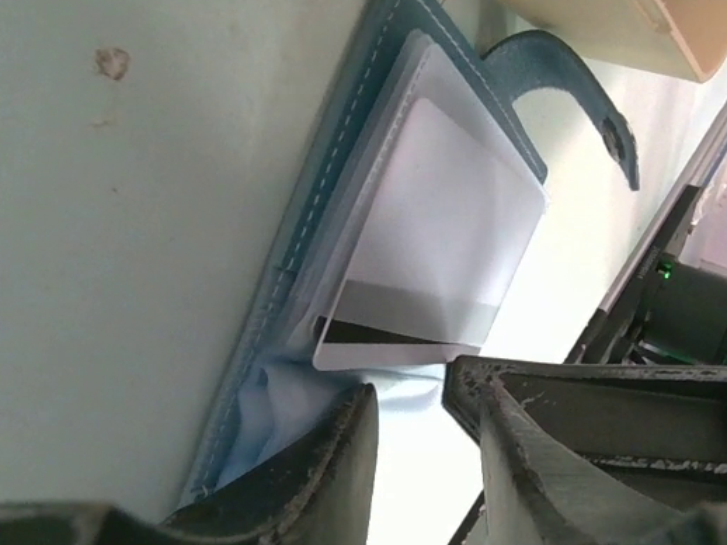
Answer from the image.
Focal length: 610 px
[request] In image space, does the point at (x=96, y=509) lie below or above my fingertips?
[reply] Below.
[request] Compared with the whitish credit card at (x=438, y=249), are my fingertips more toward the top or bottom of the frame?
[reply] Bottom.
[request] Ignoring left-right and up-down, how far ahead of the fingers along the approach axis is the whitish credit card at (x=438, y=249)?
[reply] 21 mm.
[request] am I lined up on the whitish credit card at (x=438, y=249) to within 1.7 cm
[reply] No.
